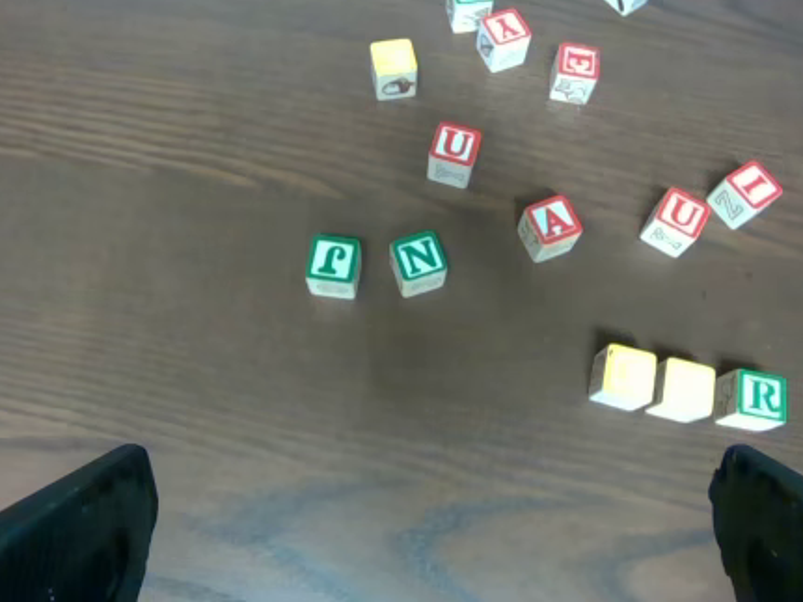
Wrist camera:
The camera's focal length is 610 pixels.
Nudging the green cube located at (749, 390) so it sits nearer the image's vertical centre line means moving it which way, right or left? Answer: Left.
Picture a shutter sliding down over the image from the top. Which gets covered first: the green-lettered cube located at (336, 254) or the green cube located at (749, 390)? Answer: The green-lettered cube.
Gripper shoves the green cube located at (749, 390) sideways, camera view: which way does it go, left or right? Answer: Right.
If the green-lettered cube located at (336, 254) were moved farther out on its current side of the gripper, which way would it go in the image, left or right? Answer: Left.
